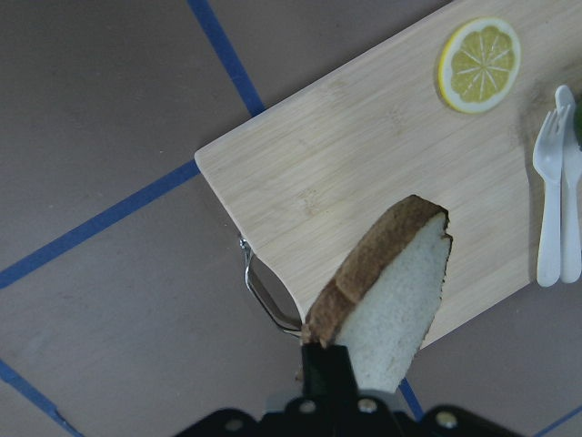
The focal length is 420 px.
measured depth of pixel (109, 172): 25.3cm.
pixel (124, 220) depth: 26.6cm.
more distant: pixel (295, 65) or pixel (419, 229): Pixel (295, 65).
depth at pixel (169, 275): 28.9cm.
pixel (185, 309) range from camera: 30.2cm.
